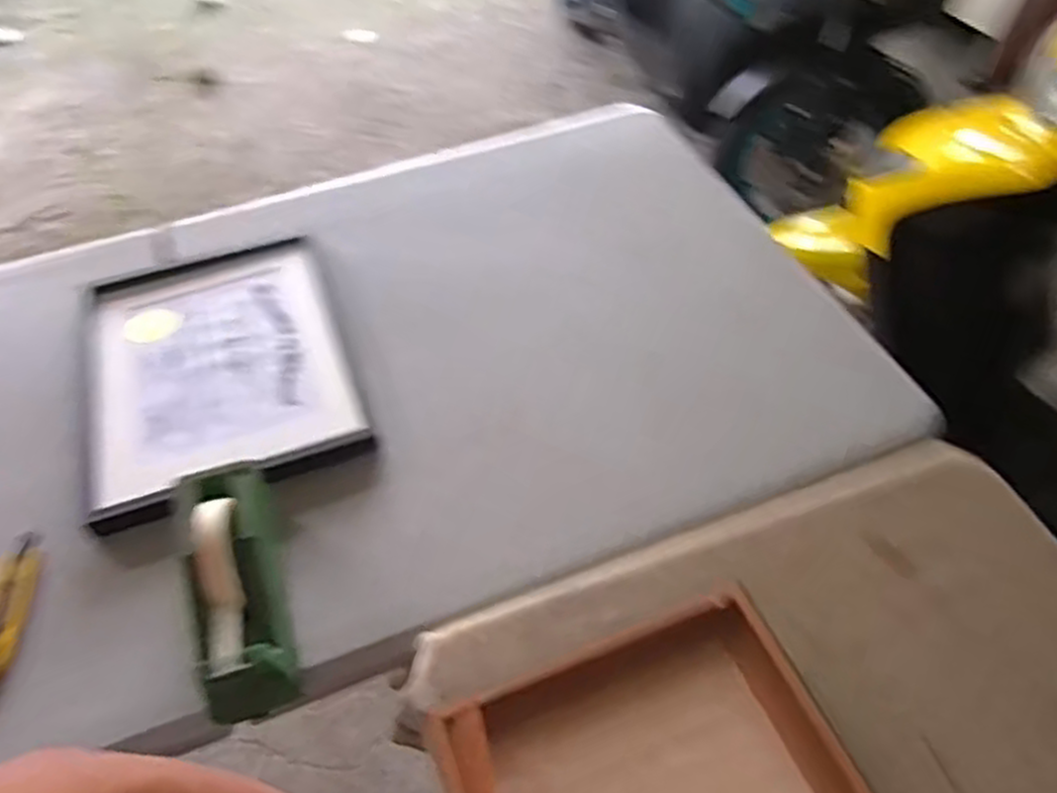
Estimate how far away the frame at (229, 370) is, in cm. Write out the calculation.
Edges: (86, 521), (372, 425)
True span ~ 35.6 cm
Span in the image = sqrt((372 - 86)**2 + (521 - 425)**2) = 302 px
Focal length ~ 780 px
Distance from the camera = focal length * true span / span in the image = 780 * 35.6 / 302 = 91.9 cm
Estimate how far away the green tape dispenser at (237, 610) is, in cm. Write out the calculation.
Edges: (218, 472), (255, 719)
True span ~ 22.4 cm
Span in the image = sqrt((255 - 218)**2 + (719 - 472)**2) = 250 px
Distance from the camera = focal length * true span / span in the image = 780 * 22.4 / 250 = 69.9 cm
